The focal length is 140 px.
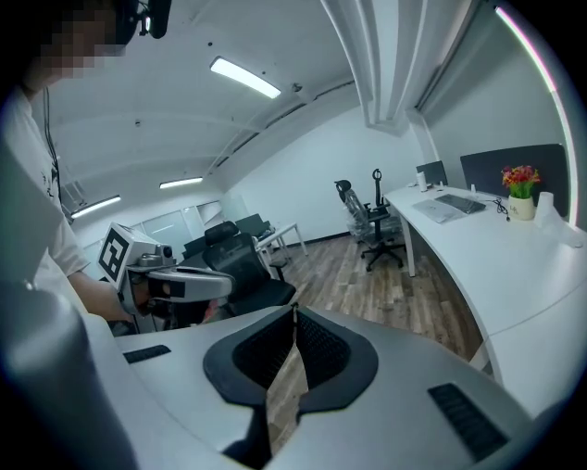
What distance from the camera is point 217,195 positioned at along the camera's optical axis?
4375 millimetres

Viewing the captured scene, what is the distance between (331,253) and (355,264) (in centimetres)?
70.5

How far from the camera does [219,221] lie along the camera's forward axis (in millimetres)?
4325

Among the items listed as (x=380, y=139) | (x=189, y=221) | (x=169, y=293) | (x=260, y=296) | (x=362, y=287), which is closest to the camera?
(x=169, y=293)

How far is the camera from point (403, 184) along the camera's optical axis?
2.136m

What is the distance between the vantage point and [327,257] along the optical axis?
98.11 inches

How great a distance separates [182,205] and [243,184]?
1.921m

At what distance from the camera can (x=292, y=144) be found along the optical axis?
9.669 feet

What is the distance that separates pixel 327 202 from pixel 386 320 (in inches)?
101.36

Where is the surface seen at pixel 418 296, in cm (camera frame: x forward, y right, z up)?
(89.8, 107.7, -51.9)

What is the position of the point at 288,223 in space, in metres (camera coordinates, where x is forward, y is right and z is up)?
(3.706, -0.136, 0.294)

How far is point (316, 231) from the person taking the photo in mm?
3413

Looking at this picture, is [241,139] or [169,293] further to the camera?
[241,139]

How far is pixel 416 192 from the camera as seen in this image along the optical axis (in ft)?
3.885

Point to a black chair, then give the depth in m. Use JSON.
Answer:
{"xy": [243, 261], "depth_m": 1.326}

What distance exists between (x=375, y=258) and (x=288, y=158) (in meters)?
2.832

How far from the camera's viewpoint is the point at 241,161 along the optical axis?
383.0cm

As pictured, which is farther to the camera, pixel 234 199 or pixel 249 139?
pixel 234 199
